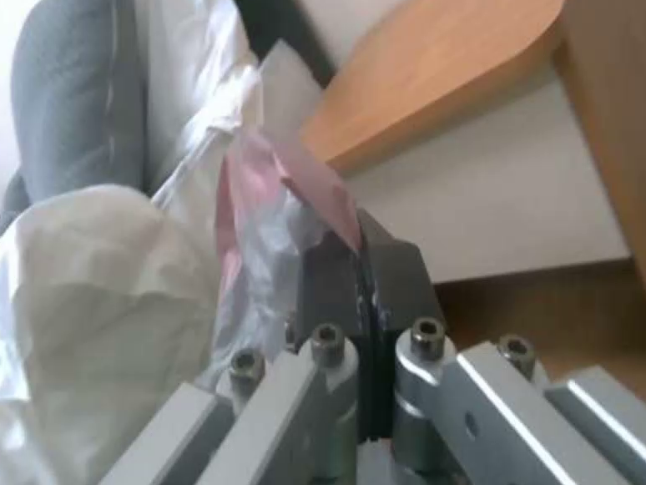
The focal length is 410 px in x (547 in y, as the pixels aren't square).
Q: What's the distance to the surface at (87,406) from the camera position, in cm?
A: Maybe 42.8 centimeters.
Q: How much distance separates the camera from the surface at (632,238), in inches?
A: 12.1 inches.
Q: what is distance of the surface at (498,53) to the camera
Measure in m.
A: Around 0.276 meters.
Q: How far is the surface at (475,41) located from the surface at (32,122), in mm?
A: It's about 654 millimeters.
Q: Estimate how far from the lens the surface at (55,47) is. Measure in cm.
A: Roughly 60.2 centimeters.
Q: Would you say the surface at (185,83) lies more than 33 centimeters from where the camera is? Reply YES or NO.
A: YES
